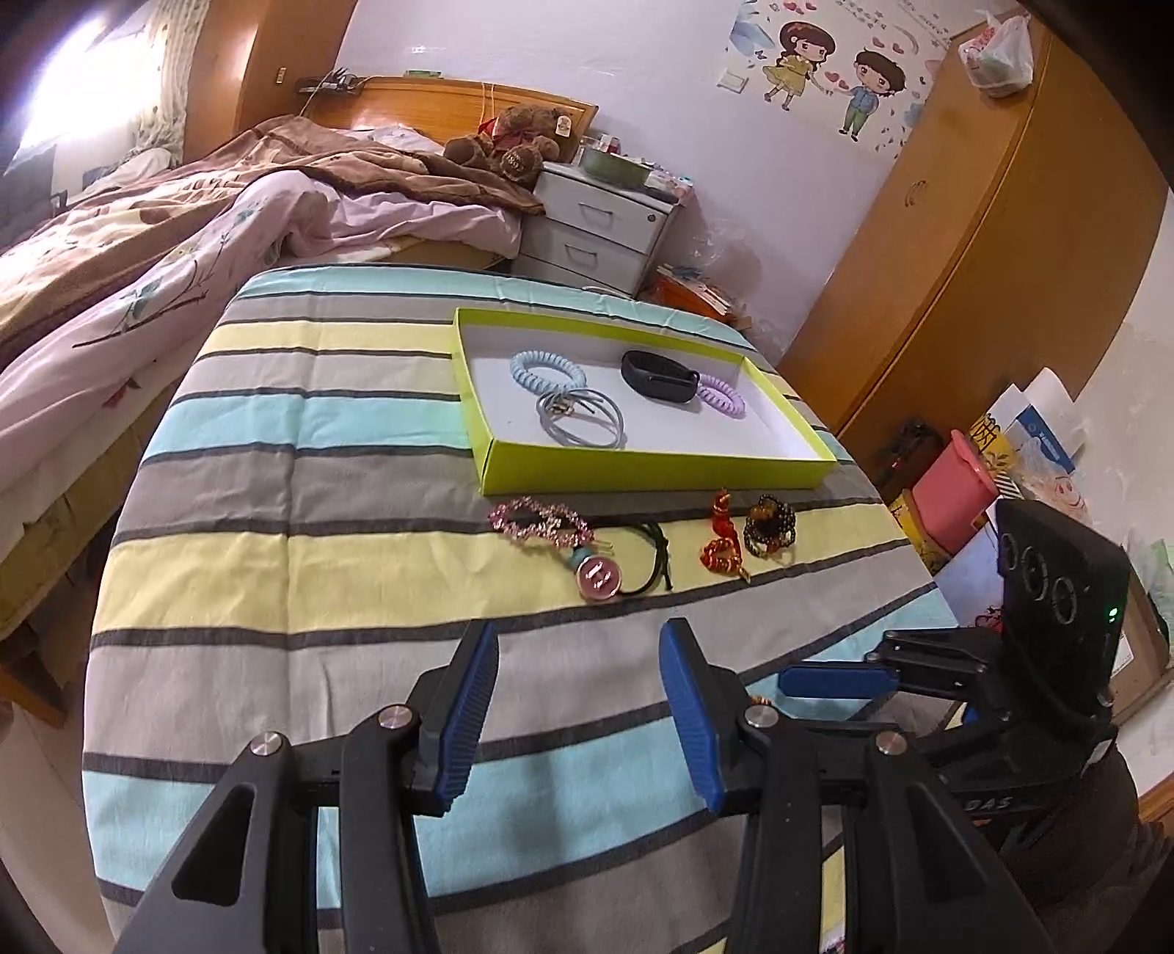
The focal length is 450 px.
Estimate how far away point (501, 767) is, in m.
0.140
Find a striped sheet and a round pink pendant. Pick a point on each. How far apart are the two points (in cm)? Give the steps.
Striped sheet: pixel (303, 555), depth: about 16.4 cm
Round pink pendant: pixel (596, 574), depth: about 20.1 cm
Difference across the image: about 12.5 cm
Depth difference = 20.1 - 16.4 = 3.7 cm
Distance = sqrt(difference across the image^2 + depth difference^2) = sqrt(12.5^2 + 3.7^2) = 13.0 cm
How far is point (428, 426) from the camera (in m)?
0.242
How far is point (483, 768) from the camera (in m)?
0.138
